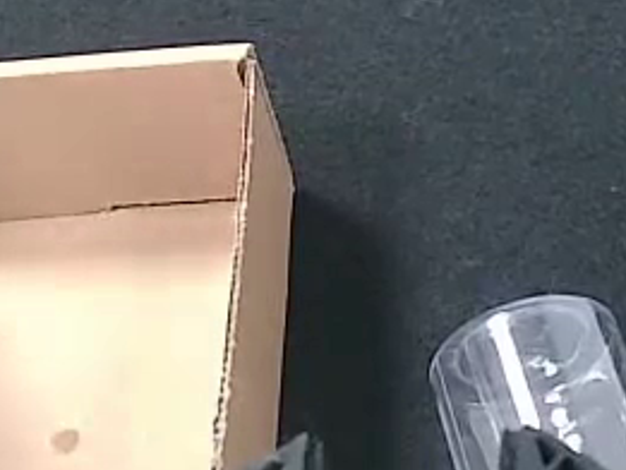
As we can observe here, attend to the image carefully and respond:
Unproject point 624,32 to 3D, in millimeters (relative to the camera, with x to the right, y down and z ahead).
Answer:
(88, -57, 303)

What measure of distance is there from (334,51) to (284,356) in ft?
0.329

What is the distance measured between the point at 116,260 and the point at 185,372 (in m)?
0.042

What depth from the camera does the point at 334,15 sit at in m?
0.331

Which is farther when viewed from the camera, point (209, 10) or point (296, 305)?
point (209, 10)

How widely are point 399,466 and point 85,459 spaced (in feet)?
0.244

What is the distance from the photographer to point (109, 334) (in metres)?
0.279

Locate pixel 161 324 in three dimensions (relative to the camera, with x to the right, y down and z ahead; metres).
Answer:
(-0.038, 0.023, 0.277)

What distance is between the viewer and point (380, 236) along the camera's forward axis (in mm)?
281

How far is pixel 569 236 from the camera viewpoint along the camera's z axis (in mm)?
267

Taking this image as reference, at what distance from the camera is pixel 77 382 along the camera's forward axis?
273mm

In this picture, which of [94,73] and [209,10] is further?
[209,10]

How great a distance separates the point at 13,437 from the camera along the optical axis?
267mm

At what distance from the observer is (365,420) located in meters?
0.251

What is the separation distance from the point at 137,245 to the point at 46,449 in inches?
2.33

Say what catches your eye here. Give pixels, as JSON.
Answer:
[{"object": "clear bottle", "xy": [564, 401]}]

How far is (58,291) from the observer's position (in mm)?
291
